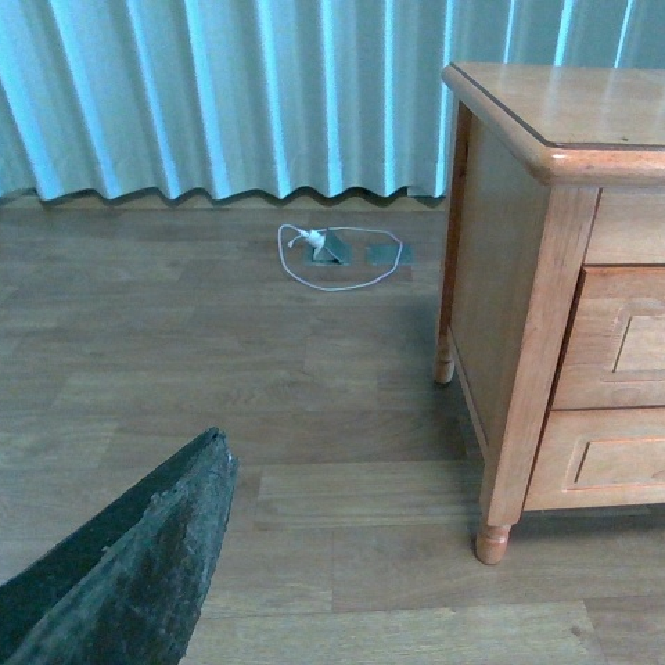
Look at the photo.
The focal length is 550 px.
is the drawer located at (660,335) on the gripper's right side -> Yep.
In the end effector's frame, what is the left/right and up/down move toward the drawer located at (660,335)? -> 0.219 m right, 0.168 m down.
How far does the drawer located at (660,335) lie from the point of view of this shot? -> Approx. 0.481 m.
